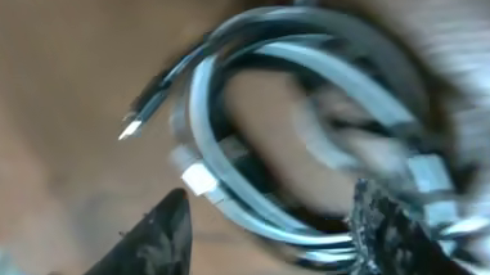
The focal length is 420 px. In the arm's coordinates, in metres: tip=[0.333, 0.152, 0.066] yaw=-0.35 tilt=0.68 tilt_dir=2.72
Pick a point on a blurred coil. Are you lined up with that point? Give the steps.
Blurred coil: at (291, 108)
Going straight down, the gripper lands at: (390, 120)
Gap right in the image ≈ -0.047 m
Gap up in the image ≈ -0.012 m (measured parallel to the ground, though from here the point appears above the landing spot)
Image right, in the arm's axes = (cos(yaw), sin(yaw)) = (cos(-0.35), sin(-0.35)) = (0.939, -0.343)
Image up, in the arm's axes = (-sin(yaw), cos(yaw)) = (0.343, 0.939)
Move = gap right × image right + gap up × image up = -0.047 × (0.939, -0.343) + (-0.012) × (0.343, 0.939) = (-0.048, 0.005) m
Target = tip + move = (0.333, 0.152) + (-0.048, 0.005) = (0.285, 0.157) m
Length of the move = √((-0.048)² + 0.005²) = 0.048 m
Lined up (within 0.02 m)? 0.048 ≥ 0.02, so no
